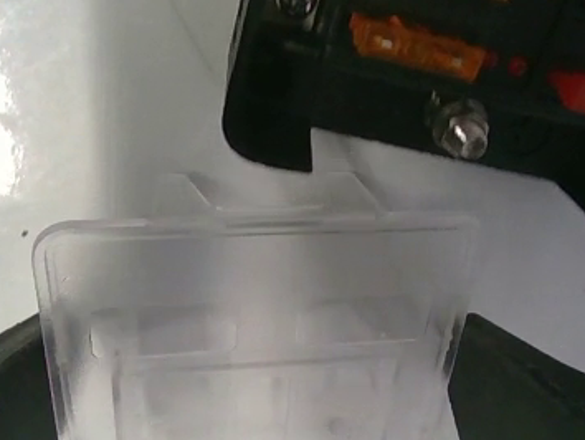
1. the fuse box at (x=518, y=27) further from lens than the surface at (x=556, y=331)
no
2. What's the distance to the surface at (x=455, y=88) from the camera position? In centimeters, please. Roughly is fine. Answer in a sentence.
The surface at (x=455, y=88) appears at a camera distance of 10 cm.
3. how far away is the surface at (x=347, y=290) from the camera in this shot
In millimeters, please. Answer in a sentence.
The z-distance from the camera to the surface at (x=347, y=290) is 121 mm.
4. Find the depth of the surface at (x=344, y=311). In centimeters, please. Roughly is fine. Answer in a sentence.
The surface at (x=344, y=311) has a depth from the camera of 12 cm.
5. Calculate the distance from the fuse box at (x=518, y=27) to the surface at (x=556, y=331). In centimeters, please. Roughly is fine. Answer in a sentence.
Measured point to point, the fuse box at (x=518, y=27) and the surface at (x=556, y=331) are 10 cm apart.
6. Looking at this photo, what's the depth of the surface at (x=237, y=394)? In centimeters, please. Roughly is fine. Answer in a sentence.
The distance between the lens and the surface at (x=237, y=394) is 13 cm.
